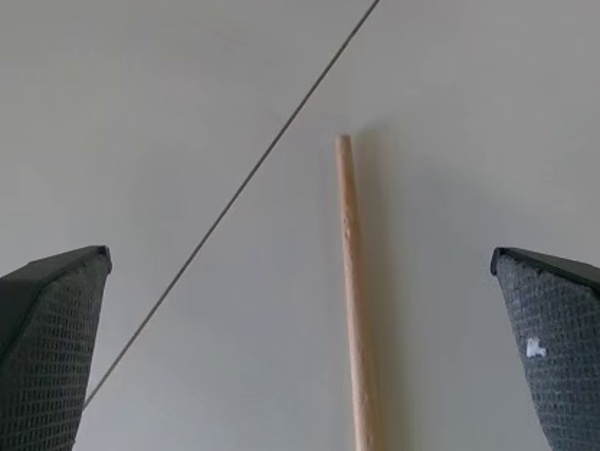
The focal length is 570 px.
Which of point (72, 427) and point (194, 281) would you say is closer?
point (72, 427)

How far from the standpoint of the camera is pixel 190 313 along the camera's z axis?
16.9 centimetres

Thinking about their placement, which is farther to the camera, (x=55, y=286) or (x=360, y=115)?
(x=360, y=115)

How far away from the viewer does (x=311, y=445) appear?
15.3cm

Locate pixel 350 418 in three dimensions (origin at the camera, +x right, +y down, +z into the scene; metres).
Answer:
(0.013, 0.051, 0.152)

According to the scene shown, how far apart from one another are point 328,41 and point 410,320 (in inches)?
3.35

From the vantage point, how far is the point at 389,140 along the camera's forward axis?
16.2 centimetres

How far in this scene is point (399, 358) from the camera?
0.496 feet

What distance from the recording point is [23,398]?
64 mm

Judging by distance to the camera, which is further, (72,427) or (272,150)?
(272,150)

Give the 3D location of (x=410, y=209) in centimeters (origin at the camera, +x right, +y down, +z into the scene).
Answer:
(2.9, -0.4, 15.7)

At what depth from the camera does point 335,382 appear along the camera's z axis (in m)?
0.155

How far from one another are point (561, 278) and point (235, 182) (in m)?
0.107

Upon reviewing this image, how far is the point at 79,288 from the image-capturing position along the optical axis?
0.084 m

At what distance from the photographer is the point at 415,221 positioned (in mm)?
156

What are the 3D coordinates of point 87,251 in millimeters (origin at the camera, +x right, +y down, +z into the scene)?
(-35, 4, 92)

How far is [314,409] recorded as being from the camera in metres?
0.155

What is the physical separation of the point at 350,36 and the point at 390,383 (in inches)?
3.93

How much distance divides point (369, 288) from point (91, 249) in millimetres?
84

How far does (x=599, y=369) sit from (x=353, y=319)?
0.272 ft
